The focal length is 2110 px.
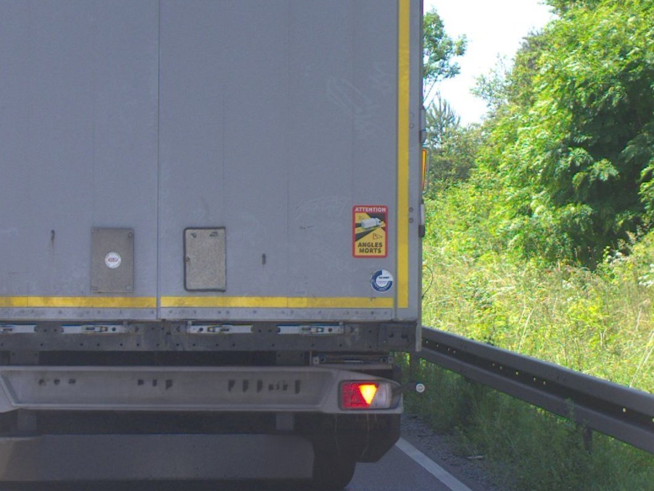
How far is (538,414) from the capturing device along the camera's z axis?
1545cm

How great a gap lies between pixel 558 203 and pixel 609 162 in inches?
55.3

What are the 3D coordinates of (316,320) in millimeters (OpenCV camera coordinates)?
(-50, 360, 10293)

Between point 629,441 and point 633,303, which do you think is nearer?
point 629,441

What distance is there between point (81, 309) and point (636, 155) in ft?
72.6

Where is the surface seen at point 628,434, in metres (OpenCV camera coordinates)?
(1.65, 1.03, 11.66)

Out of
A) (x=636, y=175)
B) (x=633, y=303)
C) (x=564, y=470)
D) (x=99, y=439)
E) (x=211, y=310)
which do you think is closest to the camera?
(x=211, y=310)

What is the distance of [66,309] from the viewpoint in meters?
10.0

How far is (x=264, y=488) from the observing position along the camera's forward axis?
13.0m

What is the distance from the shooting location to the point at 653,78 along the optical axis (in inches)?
1204

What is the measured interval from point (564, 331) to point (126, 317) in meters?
16.9

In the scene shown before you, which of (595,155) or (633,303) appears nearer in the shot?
(633,303)

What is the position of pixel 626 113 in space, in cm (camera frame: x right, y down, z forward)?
(438, -191, 3121)

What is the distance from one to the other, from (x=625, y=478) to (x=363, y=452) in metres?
2.45

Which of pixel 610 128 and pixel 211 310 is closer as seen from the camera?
pixel 211 310

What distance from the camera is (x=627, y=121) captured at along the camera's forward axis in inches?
1228

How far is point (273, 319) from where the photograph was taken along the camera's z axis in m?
10.3

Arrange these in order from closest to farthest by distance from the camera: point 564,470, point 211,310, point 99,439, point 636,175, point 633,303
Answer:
point 211,310 < point 99,439 < point 564,470 < point 633,303 < point 636,175

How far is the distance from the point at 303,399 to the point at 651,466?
3125 mm

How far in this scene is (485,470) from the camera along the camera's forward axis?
14782mm

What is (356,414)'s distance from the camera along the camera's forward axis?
10.3 metres

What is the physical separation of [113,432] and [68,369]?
1288mm

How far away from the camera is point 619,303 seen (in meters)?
24.7
